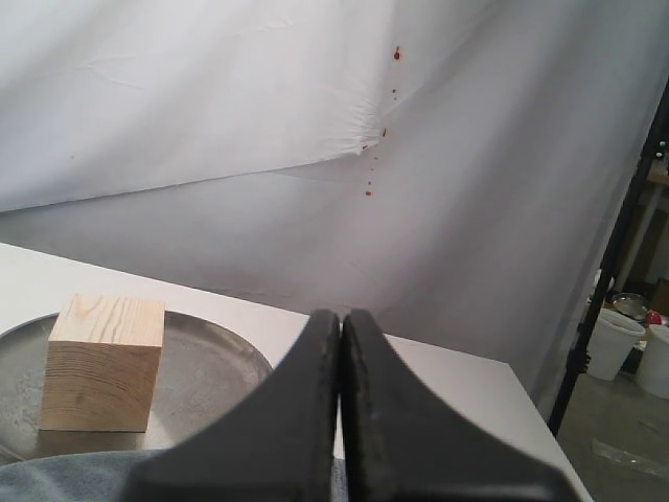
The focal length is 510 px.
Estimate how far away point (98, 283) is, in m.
0.645
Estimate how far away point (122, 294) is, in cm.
63.9
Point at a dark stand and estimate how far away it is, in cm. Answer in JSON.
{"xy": [606, 263], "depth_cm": 96.3}
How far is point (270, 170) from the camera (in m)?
0.944
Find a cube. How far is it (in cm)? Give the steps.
Location: (102, 361)
Opposite edges: (95, 431), (111, 296)
Apparent size = √((111 - 95)² + (431 - 296)²) = 136 px
True size ≈ 11.1 cm
Distance = focal length × true size / apparent size = 510 × 11.1 / 136 = 41.6 cm
